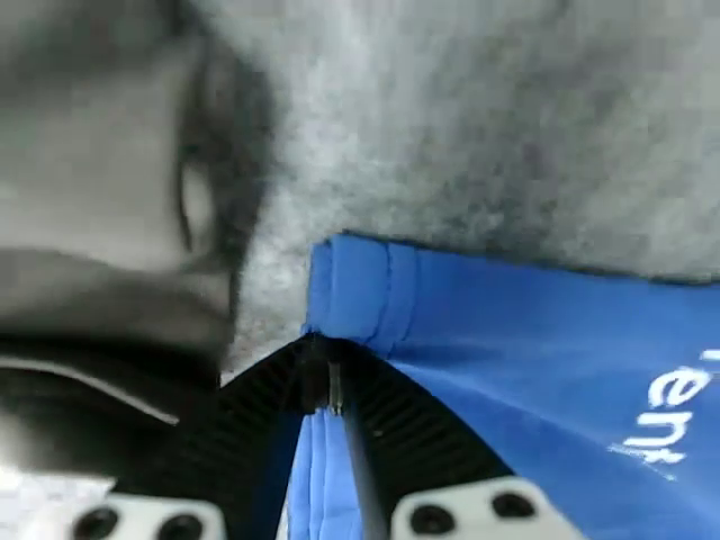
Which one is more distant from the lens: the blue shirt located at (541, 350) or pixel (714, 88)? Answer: blue shirt located at (541, 350)
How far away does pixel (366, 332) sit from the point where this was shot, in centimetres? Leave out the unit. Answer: 11.8
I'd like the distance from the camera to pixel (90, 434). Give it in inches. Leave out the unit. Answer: 4.6
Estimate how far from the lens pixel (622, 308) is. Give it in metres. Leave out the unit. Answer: 0.118
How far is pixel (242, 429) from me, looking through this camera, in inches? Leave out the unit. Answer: 3.8
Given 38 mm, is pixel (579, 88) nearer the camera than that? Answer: No
